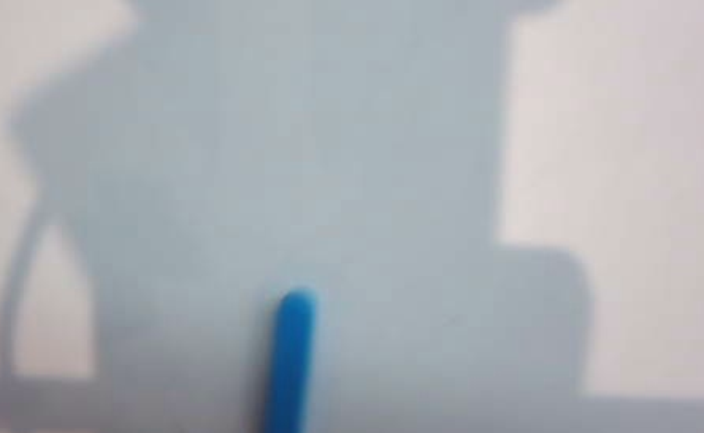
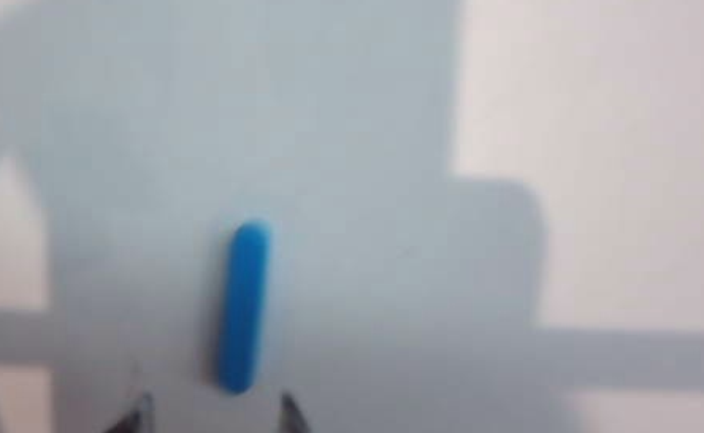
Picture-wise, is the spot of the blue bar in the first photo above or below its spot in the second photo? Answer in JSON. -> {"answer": "below"}
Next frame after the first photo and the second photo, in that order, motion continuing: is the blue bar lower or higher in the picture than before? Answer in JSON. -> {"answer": "higher"}
